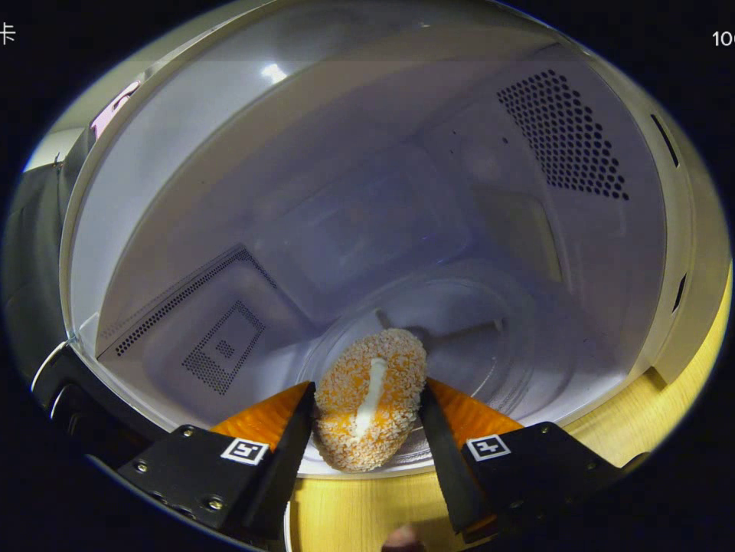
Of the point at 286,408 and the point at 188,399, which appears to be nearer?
the point at 286,408

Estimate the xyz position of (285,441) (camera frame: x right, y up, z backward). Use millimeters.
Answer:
(-31, -72, -70)

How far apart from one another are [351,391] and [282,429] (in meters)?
0.042

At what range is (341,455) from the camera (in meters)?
0.088

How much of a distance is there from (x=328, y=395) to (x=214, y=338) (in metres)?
0.163

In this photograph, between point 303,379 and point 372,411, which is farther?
point 303,379

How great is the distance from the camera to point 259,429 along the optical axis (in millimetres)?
75

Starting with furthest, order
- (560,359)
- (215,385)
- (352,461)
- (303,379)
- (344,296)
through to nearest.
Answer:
(344,296), (303,379), (215,385), (560,359), (352,461)

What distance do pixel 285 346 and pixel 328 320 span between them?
7.2 centimetres

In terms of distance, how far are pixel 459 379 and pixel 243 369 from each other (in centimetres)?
20.7

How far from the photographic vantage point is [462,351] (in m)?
0.172

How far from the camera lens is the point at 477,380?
0.140 meters

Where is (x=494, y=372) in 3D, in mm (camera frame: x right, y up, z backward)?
(87, -73, -138)

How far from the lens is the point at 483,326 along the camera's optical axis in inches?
7.21

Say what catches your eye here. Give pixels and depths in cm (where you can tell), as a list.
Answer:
- microwave oven [409,192]
- food [369,399]: 10.3 cm

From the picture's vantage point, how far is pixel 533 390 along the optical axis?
0.108 metres

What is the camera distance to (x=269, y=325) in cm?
28.8

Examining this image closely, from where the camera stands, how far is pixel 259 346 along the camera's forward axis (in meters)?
0.253
